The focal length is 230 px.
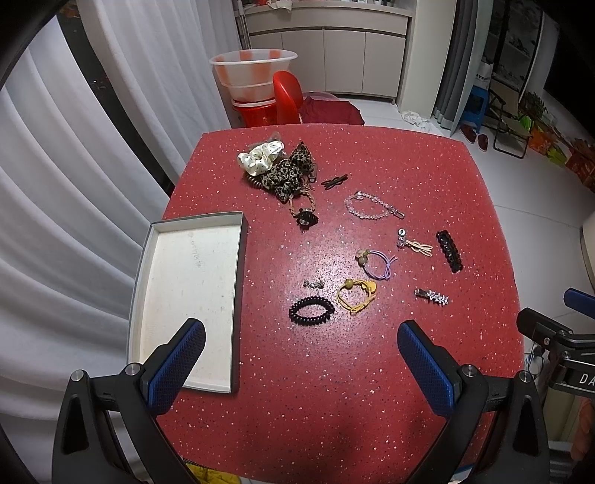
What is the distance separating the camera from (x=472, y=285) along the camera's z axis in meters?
0.315

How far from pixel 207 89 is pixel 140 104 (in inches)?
18.28

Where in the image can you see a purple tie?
(378, 261)

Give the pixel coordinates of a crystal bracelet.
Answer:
(368, 207)

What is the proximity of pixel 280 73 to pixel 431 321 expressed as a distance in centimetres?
99.9

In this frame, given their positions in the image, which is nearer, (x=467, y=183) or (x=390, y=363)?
(x=390, y=363)

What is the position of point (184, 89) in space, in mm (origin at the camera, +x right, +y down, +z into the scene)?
(-426, -609, 604)

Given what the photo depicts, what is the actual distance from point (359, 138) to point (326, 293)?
0.382 metres

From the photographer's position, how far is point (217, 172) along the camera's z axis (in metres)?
0.473

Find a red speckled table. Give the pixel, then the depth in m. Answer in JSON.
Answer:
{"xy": [334, 409], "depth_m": 0.263}

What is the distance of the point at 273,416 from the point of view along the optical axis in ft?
0.869

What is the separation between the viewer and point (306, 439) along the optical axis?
24.6 centimetres

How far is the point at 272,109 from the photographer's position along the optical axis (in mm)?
1098

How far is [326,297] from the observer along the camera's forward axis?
335mm

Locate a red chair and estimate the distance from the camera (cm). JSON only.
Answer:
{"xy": [287, 96], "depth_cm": 72.1}

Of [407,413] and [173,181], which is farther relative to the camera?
[173,181]

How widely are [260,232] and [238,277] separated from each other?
0.094m

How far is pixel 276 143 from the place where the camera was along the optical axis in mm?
412

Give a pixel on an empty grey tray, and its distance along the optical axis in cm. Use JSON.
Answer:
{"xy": [186, 298], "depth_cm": 34.8}

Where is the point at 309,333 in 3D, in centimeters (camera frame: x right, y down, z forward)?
(1.6, 11.5, 31.5)

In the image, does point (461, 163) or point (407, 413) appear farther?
point (461, 163)

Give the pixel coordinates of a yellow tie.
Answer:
(355,295)

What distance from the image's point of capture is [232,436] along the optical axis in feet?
0.824
